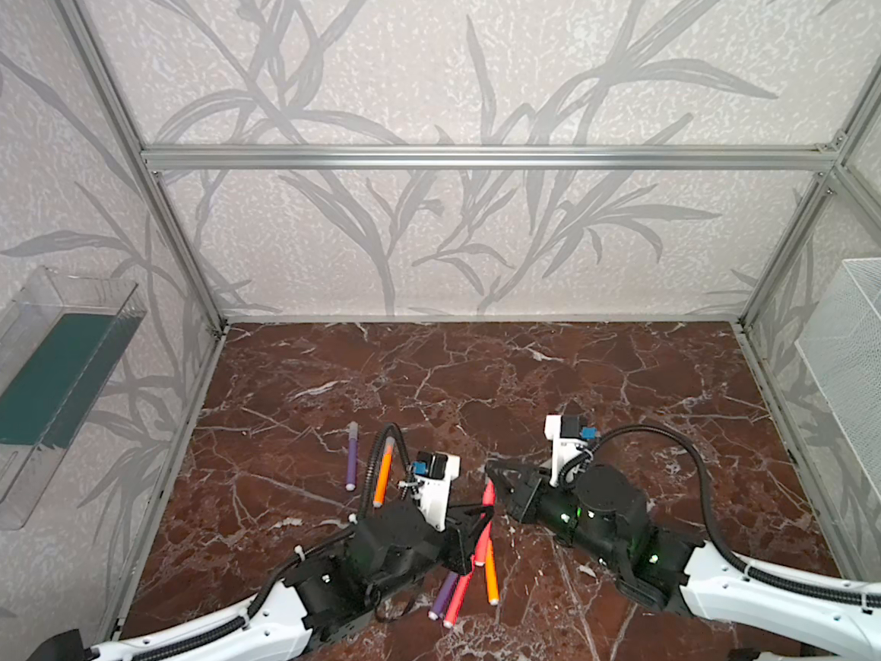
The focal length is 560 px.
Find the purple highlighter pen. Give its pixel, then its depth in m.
(351, 478), 0.977 m
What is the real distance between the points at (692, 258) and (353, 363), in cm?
74.1
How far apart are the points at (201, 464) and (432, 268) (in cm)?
58.5
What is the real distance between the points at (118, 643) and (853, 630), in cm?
60.2
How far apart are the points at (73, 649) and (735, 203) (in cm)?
117.6
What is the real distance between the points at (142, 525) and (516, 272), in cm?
86.1
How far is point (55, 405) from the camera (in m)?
0.629
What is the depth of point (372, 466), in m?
0.573
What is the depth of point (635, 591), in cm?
59.7
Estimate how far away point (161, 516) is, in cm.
95.2
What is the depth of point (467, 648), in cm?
81.6
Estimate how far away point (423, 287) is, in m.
1.222
